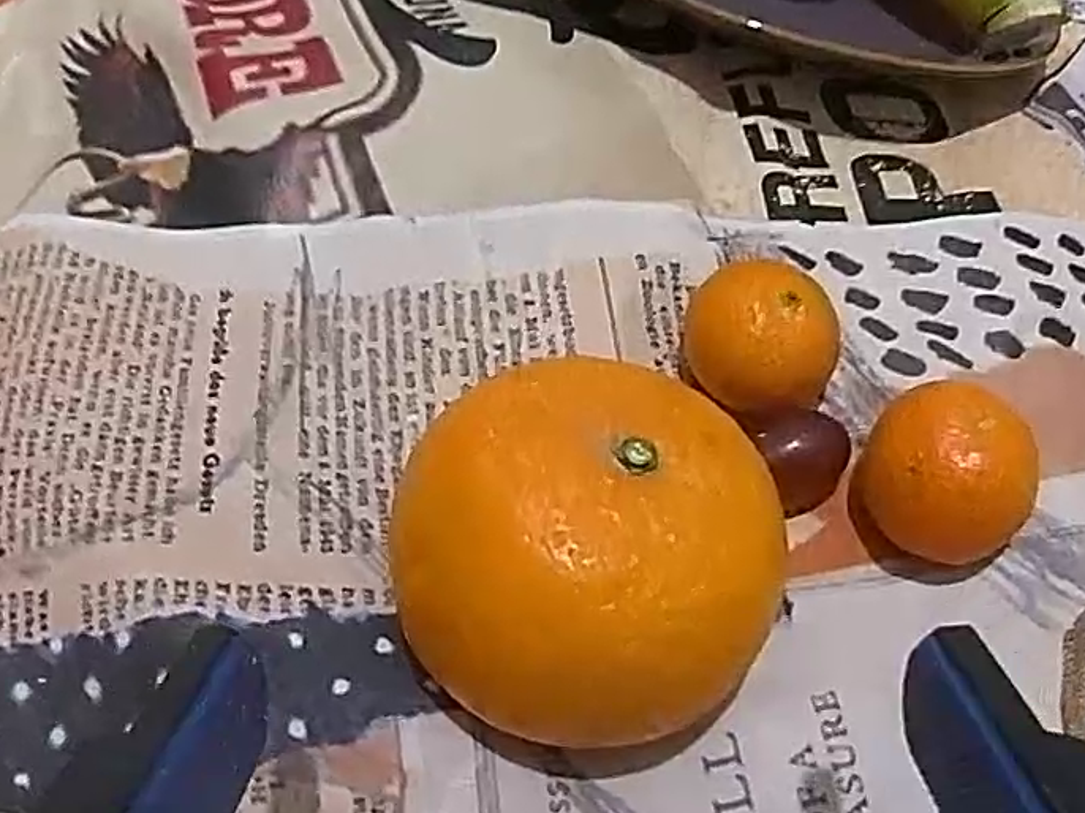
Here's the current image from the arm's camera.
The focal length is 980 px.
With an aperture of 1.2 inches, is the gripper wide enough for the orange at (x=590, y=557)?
no

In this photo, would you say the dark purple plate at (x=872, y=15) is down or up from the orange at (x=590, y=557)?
up

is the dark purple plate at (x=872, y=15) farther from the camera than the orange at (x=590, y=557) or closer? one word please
farther

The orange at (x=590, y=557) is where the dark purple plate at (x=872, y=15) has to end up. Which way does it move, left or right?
left

